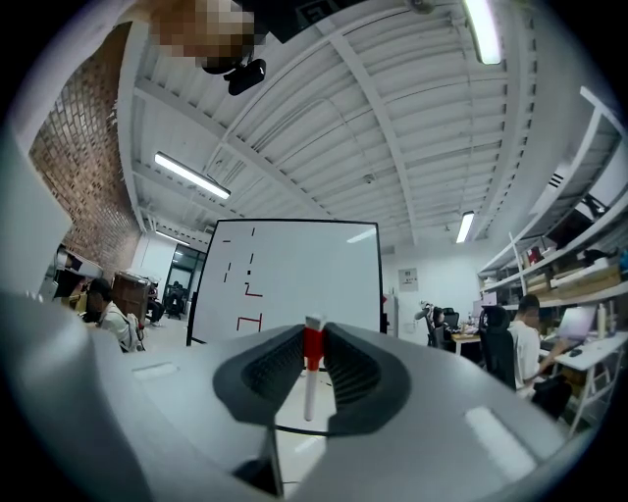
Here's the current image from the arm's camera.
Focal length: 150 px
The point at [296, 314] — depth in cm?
about 77.9 cm
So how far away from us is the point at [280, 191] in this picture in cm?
about 249.1 cm
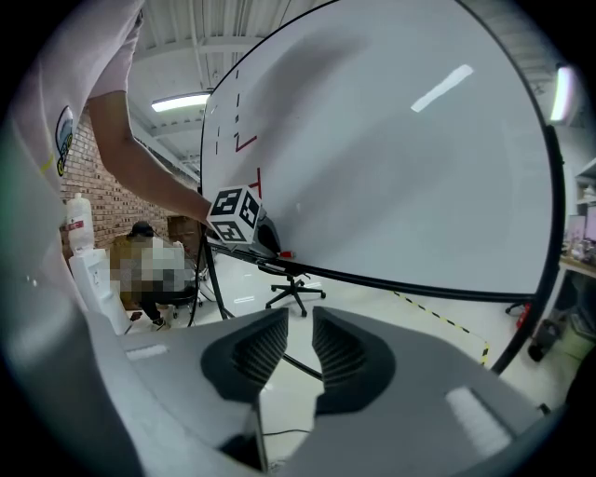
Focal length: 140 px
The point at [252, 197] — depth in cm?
about 24.8 cm
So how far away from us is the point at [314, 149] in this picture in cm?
about 26.4 cm
